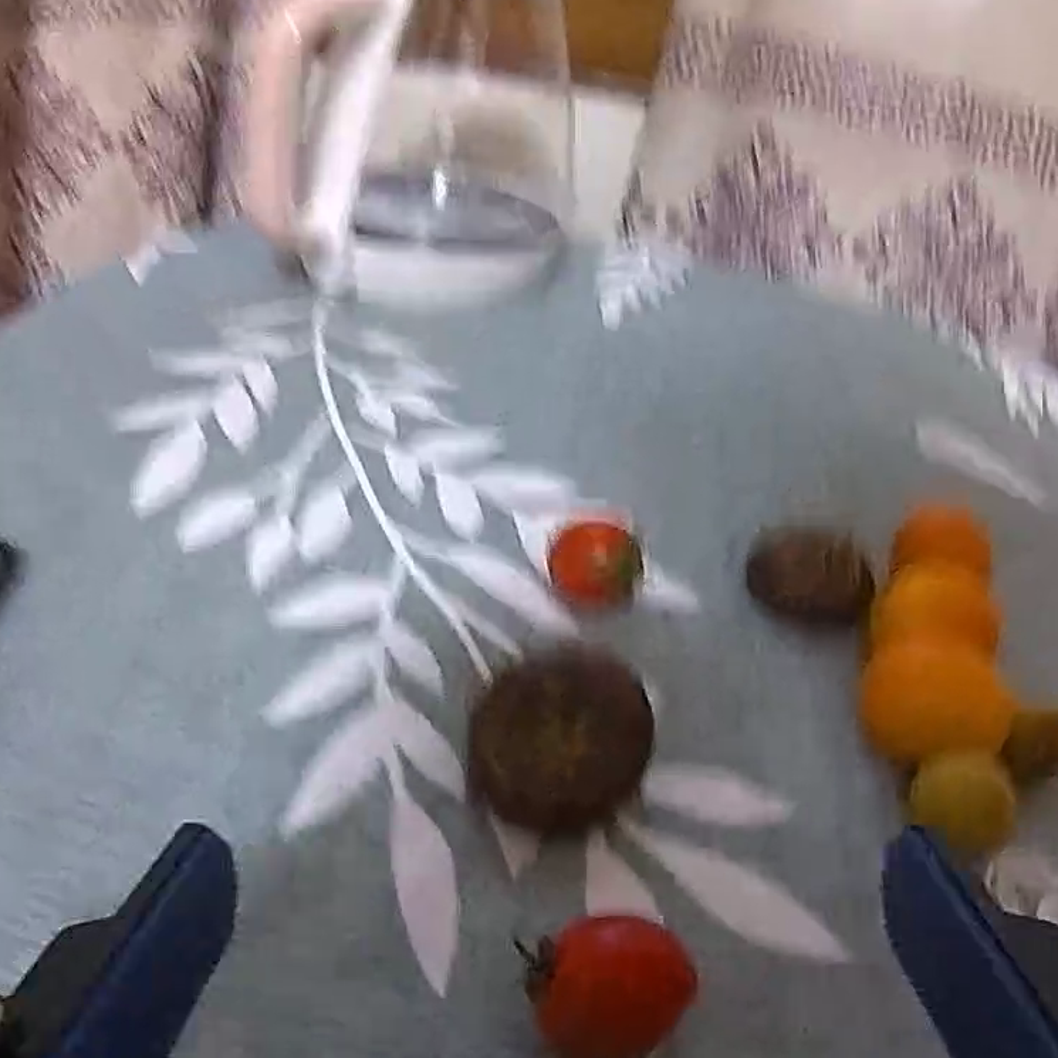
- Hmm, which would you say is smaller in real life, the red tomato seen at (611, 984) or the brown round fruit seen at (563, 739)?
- the red tomato
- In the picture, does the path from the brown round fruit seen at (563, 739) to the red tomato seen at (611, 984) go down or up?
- down
